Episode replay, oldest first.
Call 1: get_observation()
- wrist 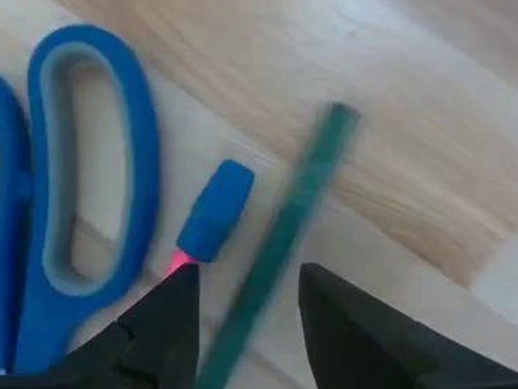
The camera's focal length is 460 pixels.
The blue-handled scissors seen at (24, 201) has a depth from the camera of 0.114 m.
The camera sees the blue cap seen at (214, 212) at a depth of 0.110 m.
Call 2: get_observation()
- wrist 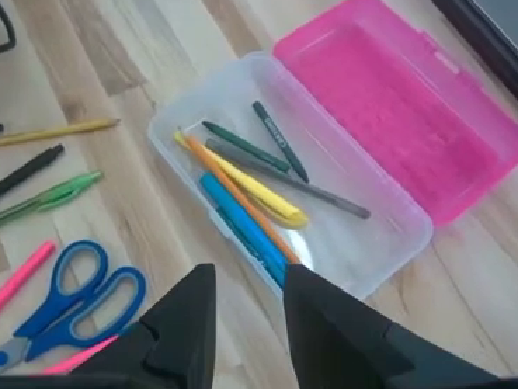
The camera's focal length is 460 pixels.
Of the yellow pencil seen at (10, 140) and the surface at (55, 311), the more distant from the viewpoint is the yellow pencil seen at (10, 140).
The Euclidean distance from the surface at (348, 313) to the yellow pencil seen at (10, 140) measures 0.383 m.
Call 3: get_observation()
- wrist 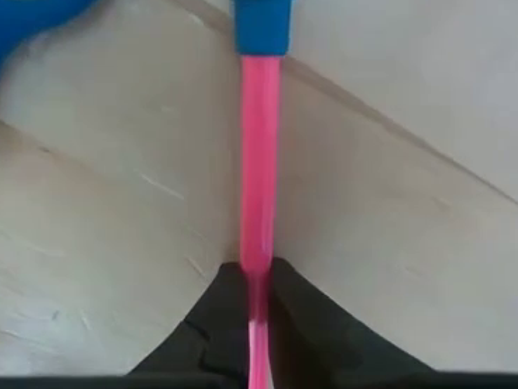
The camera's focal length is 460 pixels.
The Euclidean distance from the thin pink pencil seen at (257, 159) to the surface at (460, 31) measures 0.043 m.
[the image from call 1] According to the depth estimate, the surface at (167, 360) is 0.064 m from the camera.
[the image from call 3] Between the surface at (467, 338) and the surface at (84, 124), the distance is 0.099 m.
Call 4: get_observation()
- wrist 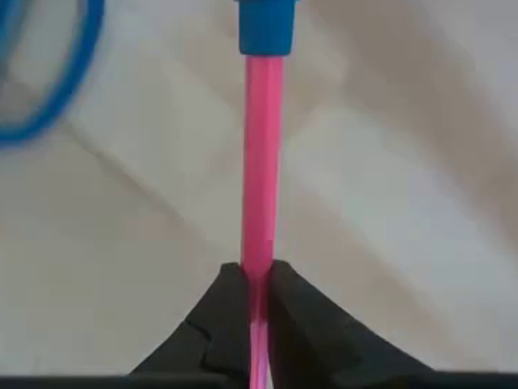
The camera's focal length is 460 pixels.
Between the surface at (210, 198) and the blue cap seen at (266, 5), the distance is 0.100 m.
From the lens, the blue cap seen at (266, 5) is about 0.087 m away.
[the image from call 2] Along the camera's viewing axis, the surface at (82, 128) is 0.391 m out.
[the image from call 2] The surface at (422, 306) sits 0.381 m from the camera.
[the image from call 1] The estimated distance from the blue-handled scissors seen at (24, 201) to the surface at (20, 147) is 0.014 m.
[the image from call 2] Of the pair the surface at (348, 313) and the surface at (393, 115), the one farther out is the surface at (393, 115).
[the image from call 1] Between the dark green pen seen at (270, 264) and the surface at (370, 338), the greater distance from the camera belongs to the dark green pen seen at (270, 264).
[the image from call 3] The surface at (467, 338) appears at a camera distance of 0.112 m.
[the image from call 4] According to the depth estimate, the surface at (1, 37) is 0.137 m from the camera.
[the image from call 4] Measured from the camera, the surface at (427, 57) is 0.193 m away.
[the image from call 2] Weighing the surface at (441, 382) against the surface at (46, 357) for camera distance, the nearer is the surface at (441, 382).
